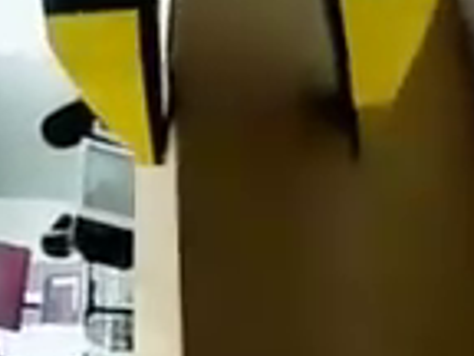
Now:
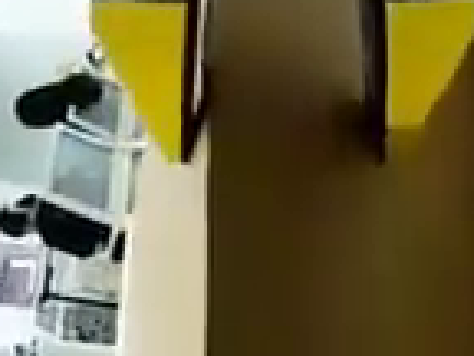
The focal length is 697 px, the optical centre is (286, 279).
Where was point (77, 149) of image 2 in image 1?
[106, 163]
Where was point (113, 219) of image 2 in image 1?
[135, 228]
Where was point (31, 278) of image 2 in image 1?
[74, 294]
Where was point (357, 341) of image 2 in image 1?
[319, 338]
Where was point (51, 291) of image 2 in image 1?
[95, 305]
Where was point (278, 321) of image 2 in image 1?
[234, 326]
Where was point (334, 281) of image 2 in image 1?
[293, 280]
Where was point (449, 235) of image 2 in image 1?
[419, 219]
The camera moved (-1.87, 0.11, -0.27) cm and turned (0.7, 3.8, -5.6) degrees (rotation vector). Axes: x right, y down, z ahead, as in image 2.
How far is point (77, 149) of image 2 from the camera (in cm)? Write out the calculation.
In image 1: (106, 163)
Lens distortion: too large to triangulate
Estimated depth ≈ 319.0 cm
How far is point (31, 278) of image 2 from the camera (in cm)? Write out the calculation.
In image 1: (74, 294)
Lens distortion: too large to triangulate
Estimated depth ≈ 351.3 cm
